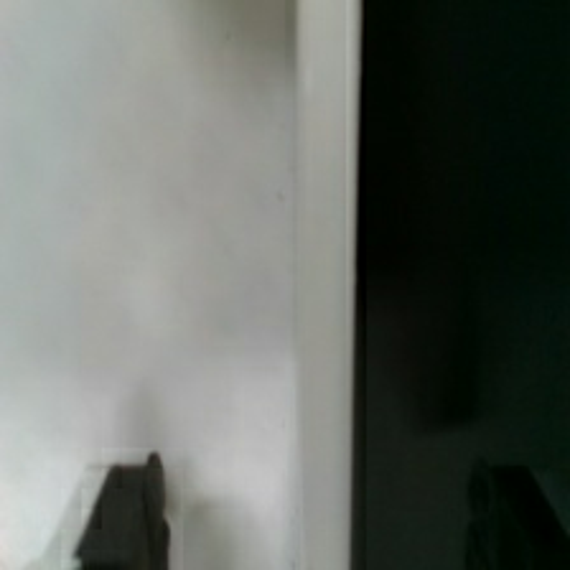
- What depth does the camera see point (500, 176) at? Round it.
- 7 centimeters, roughly.
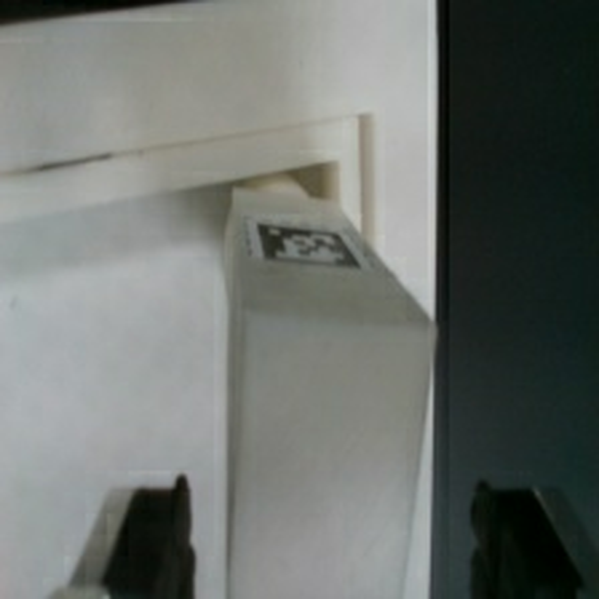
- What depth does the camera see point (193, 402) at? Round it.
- 15 centimeters, roughly.
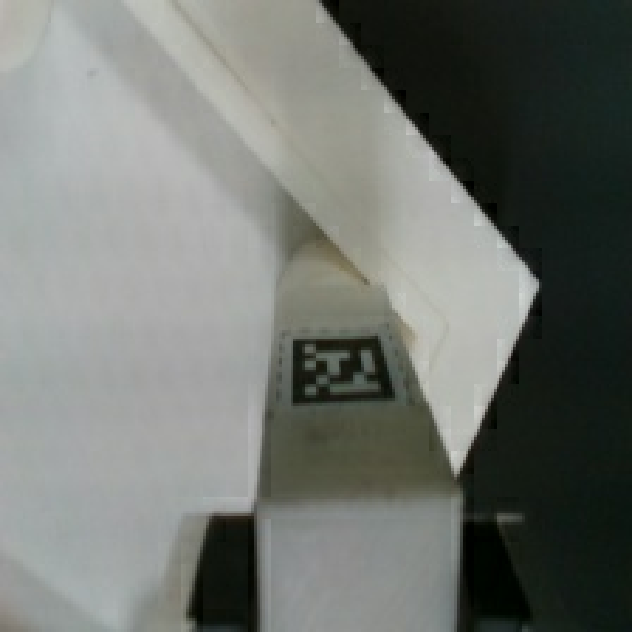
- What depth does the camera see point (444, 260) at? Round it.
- 13 centimeters, roughly.
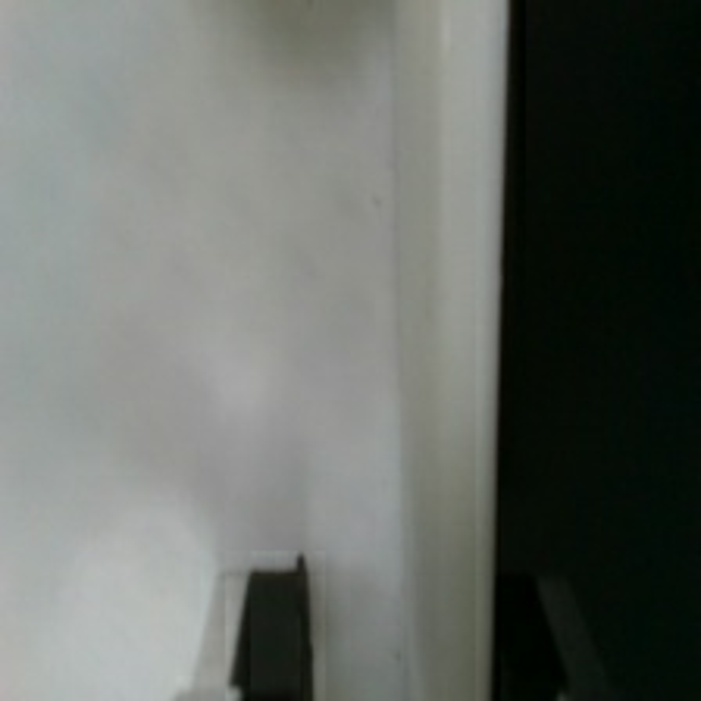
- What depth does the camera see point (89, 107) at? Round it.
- 7 centimeters, roughly.
